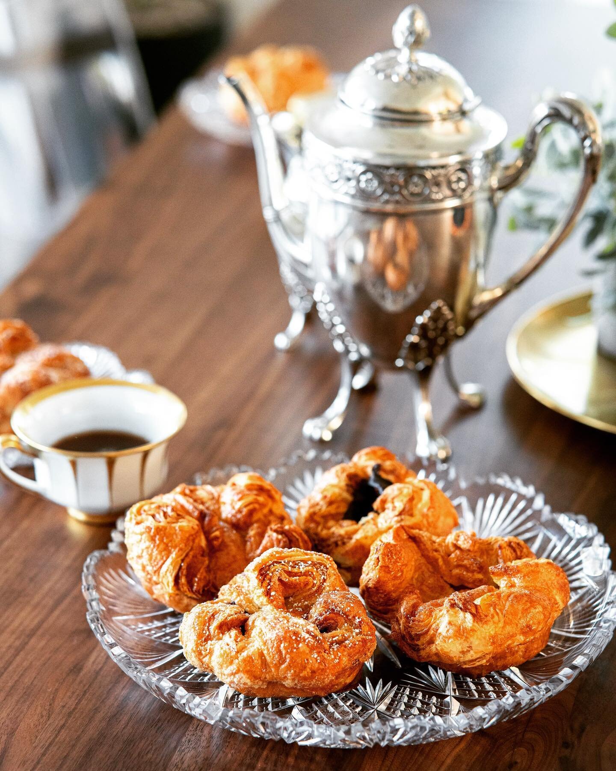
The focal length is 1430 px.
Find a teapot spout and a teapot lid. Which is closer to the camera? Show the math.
Teapot spout: at (270, 174), depth ≈ 91.7 cm
Teapot lid: at (407, 79), depth ≈ 79.9 cm
Compare the depths: 79.9 < 91.7
Closer: teapot lid
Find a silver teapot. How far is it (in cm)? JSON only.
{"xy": [406, 206], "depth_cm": 79.0}
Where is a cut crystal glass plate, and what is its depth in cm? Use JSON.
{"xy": [106, 363], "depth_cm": 90.5}
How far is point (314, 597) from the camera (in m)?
0.67
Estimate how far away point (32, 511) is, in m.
0.81
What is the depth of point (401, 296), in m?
0.82
